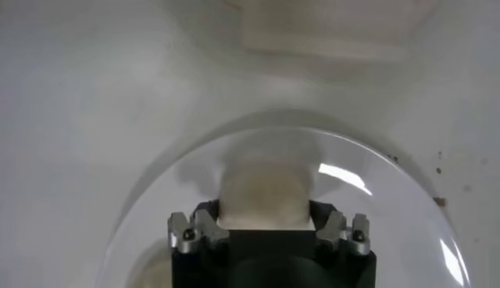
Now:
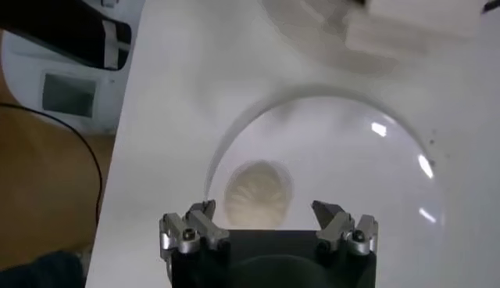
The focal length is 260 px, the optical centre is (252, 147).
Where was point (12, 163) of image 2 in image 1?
out of view
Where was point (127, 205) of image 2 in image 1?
out of view
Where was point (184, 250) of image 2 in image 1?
on the gripper
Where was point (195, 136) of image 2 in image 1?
[83, 198]
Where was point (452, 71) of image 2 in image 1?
[463, 49]
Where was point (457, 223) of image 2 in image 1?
out of view
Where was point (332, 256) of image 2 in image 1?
on the gripper
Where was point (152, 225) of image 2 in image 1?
out of view
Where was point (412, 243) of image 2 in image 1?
out of view
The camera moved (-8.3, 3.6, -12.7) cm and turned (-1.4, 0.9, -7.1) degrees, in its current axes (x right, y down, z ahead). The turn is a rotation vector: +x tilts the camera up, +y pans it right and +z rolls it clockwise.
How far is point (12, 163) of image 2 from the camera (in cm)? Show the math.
In image 1: out of view, so can't triangulate
Estimated depth ~ 96.9 cm
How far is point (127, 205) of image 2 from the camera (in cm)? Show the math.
In image 1: out of view, so can't triangulate
Estimated depth ~ 34.7 cm
